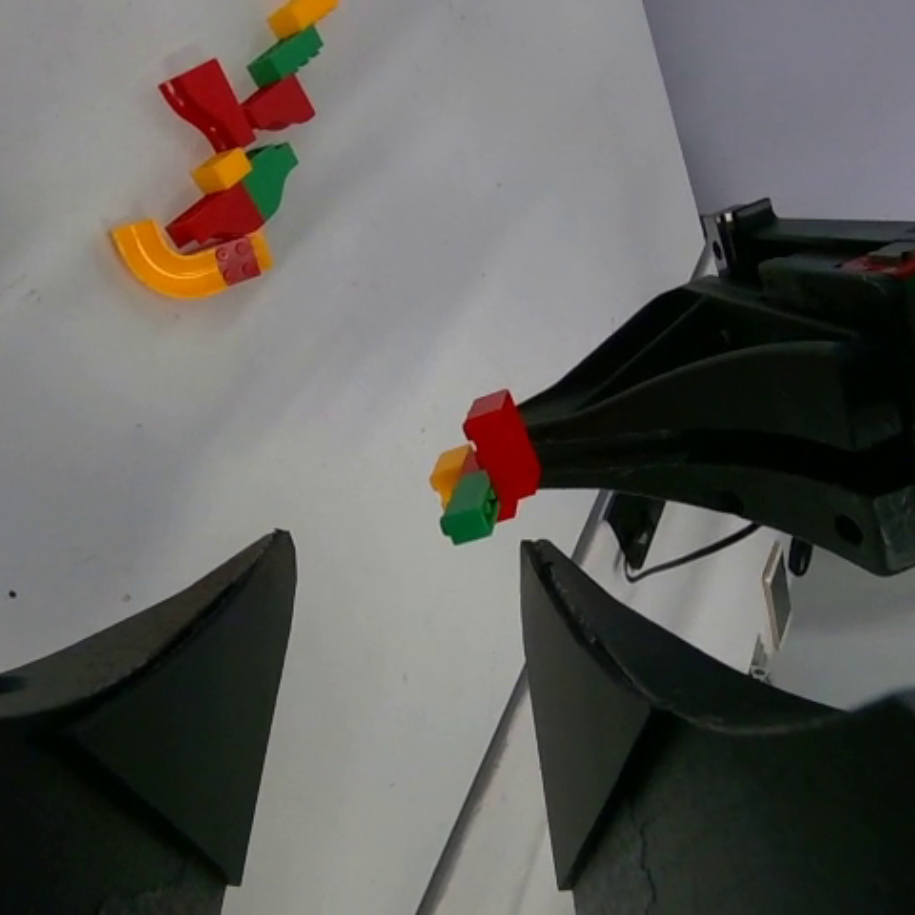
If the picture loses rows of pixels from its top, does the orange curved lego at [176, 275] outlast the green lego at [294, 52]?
yes
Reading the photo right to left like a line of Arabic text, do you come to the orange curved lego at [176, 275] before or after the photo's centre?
after
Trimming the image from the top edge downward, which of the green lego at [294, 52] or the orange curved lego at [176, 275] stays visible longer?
the orange curved lego
